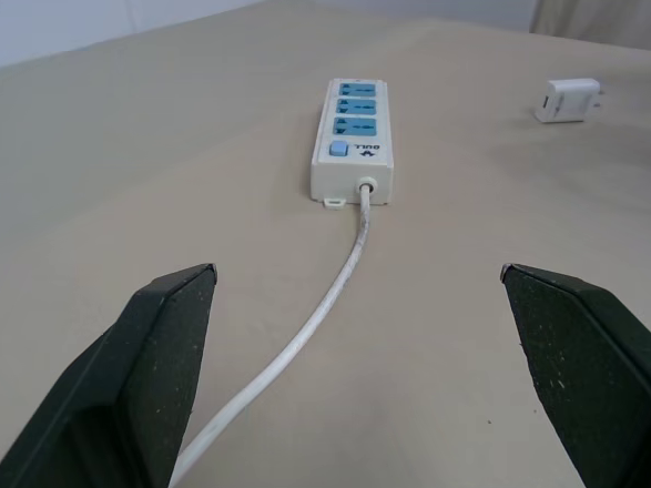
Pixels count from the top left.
The point at column 477, row 129 vs the power strip seen at column 354, row 134: is the first one nearer the camera?
no
How much farther into the scene does the point at column 414, row 149 lie than the point at column 431, row 444 in mm? Just the number.
196
How much more depth does the point at column 247, row 190 have than the point at column 614, row 410 in mm? Just the number.
242
Depth estimate for the point at column 272, row 139, please. Give it in mm. Just the number.
368
